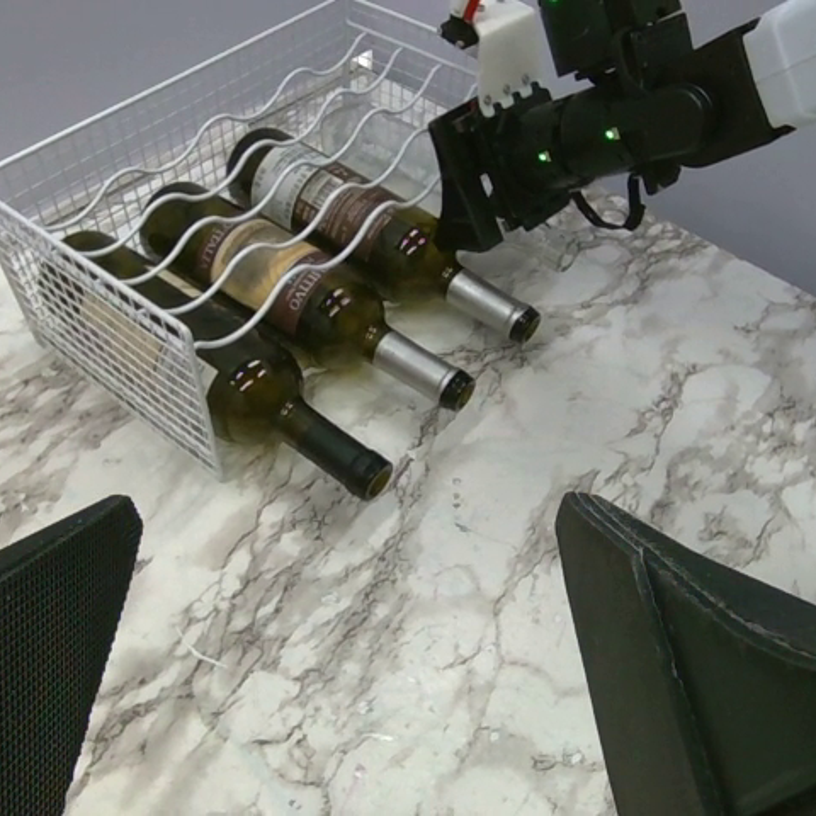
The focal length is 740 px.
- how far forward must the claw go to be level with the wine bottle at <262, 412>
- Approximately 0.221 m.
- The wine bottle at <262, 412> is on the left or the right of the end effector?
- Left.
